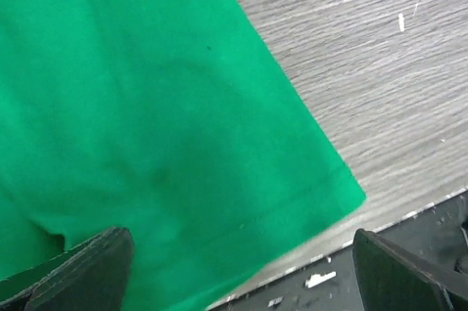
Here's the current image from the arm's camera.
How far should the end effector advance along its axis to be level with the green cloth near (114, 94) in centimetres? 4.4 cm
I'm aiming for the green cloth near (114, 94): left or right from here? left
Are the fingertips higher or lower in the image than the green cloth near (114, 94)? lower
